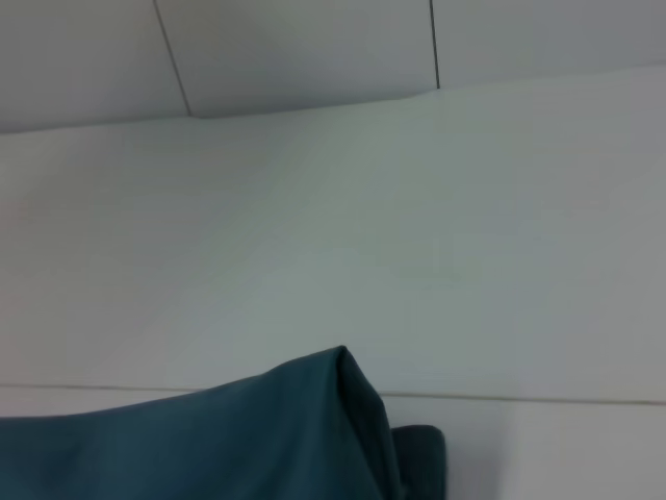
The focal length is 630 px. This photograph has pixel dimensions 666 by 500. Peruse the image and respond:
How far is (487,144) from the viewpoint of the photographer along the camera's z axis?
71.4 cm

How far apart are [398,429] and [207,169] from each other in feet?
1.72

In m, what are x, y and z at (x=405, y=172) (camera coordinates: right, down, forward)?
(0.072, -0.088, 0.690)

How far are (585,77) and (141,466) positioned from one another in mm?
724

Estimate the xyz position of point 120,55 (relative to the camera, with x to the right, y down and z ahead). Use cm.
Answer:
(-33.9, -30.5, 98.5)

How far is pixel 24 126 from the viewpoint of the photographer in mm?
1107

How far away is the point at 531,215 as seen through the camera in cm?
56.6

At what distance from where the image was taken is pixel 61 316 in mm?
567

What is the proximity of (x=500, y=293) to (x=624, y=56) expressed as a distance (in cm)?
49.7

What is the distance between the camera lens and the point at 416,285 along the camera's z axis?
0.51 meters

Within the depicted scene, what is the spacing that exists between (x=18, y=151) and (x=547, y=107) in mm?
808

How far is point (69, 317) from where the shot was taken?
56.3cm

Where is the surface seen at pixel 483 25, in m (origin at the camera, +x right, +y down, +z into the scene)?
(0.188, -0.296, 0.830)

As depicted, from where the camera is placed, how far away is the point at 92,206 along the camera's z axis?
77.0 centimetres

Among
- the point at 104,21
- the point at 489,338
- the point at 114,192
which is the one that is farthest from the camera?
the point at 104,21

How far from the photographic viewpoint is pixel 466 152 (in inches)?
27.85

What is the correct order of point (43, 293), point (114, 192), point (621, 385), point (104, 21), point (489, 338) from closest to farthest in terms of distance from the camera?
point (621, 385), point (489, 338), point (43, 293), point (114, 192), point (104, 21)

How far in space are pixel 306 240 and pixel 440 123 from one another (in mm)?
292

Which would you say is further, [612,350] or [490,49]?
[490,49]

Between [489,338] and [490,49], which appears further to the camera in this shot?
[490,49]

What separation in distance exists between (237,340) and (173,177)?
1.252 feet

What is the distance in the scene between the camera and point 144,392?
1.497 ft

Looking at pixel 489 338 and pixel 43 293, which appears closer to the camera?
pixel 489 338
